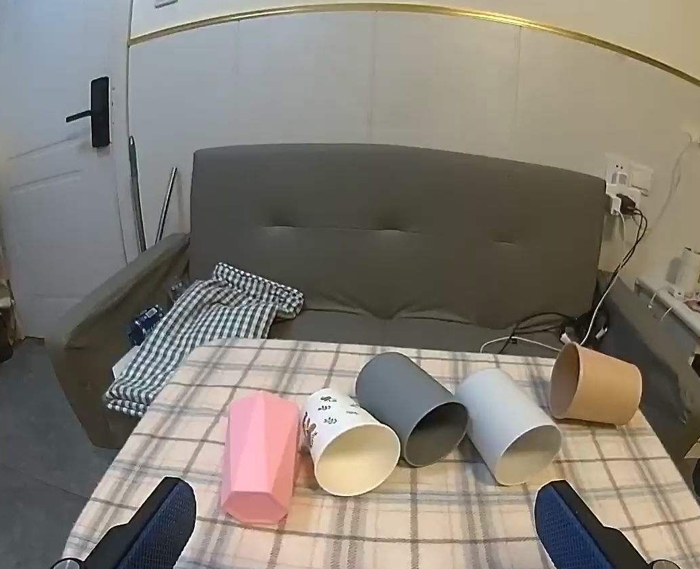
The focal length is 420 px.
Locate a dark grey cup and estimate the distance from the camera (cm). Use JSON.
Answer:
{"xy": [409, 408], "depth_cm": 32.6}

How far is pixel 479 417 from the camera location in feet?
1.105

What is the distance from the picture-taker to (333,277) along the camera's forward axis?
1.108m

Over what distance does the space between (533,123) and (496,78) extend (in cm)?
16.2

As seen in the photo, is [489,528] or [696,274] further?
[696,274]

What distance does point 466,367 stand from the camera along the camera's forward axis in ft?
1.647

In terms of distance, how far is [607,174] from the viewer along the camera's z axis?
1.030m

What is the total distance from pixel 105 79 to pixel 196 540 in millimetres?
1457

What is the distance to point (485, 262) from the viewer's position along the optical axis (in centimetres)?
104.4

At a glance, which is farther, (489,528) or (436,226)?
(436,226)

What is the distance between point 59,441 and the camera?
3.296ft

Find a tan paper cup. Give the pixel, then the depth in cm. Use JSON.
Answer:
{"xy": [594, 390], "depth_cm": 36.3}

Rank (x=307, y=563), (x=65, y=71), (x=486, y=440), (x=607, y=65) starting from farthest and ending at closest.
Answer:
(x=65, y=71), (x=607, y=65), (x=486, y=440), (x=307, y=563)

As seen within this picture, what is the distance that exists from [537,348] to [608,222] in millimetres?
496

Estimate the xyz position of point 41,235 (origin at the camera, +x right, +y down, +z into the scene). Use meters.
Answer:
(-1.279, -0.275, 1.382)

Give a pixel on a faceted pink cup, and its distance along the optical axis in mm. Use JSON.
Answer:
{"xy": [259, 466], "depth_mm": 272}

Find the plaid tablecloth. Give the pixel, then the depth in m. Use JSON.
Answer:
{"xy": [380, 549], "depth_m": 0.257}

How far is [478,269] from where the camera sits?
1.049 m

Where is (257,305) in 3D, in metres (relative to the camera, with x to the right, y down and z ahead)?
(-0.223, 0.046, 0.989)

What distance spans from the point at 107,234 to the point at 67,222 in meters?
0.224

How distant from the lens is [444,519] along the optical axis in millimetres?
284

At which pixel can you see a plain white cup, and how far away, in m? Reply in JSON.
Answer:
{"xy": [506, 425], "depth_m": 0.308}
